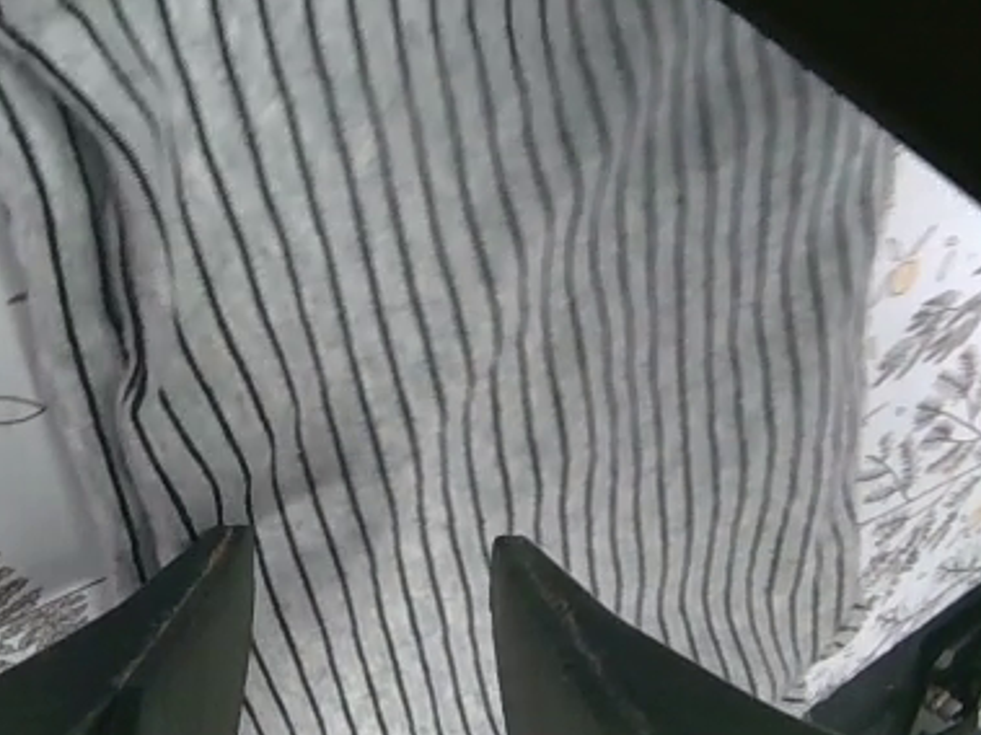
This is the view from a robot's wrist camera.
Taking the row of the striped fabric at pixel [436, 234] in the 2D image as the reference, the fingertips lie below it.
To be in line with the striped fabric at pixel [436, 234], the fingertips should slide 0.010 m right.
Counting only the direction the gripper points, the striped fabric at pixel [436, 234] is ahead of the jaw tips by 0.038 m.
